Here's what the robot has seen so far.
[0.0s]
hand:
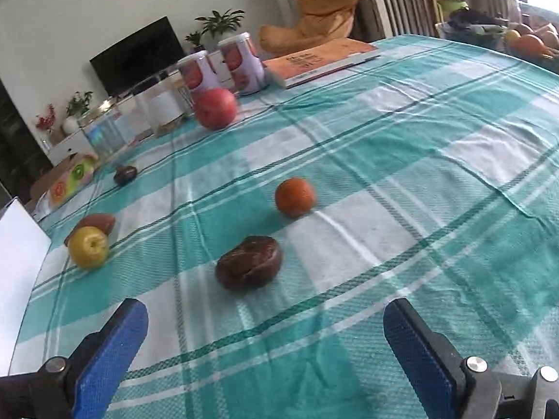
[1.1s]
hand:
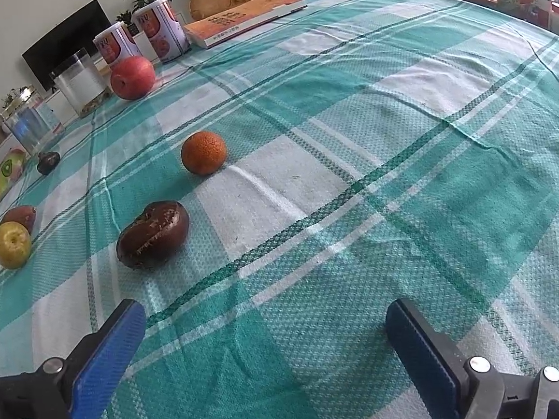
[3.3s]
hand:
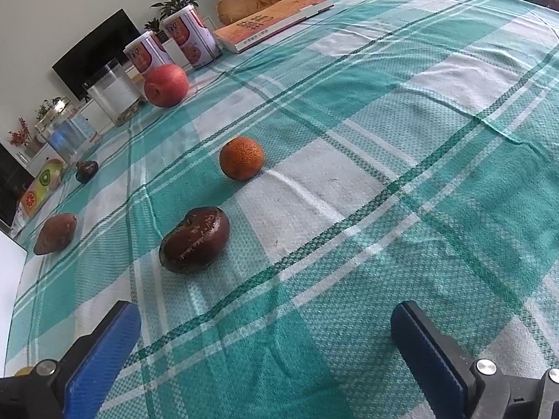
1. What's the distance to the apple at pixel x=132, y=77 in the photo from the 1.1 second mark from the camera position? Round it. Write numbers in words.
Thirty-five centimetres.
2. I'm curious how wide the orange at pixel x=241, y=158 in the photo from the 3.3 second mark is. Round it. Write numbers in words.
Three centimetres.
